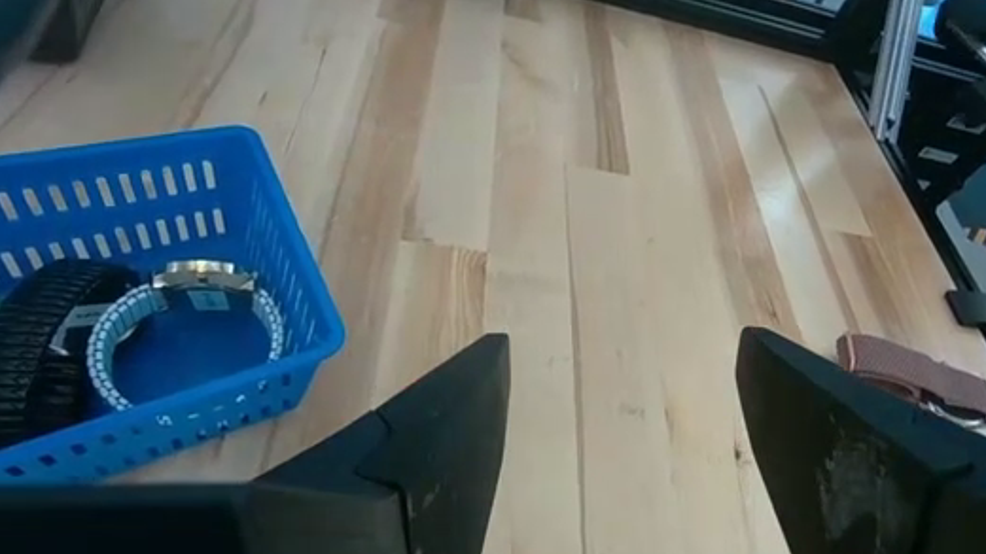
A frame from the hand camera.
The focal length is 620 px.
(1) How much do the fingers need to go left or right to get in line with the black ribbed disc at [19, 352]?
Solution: My estimate is 0.181m left.
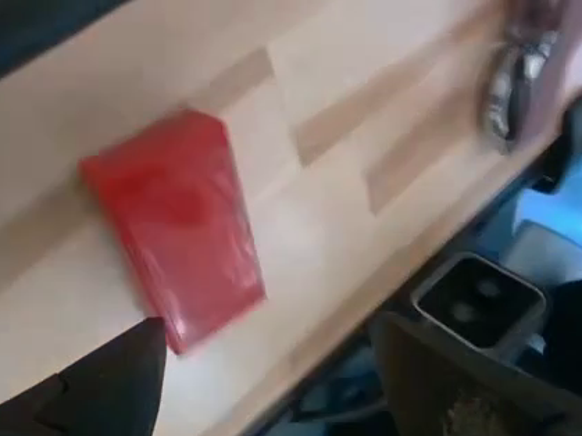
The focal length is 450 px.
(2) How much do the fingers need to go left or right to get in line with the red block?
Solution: My estimate is 0.024m left.
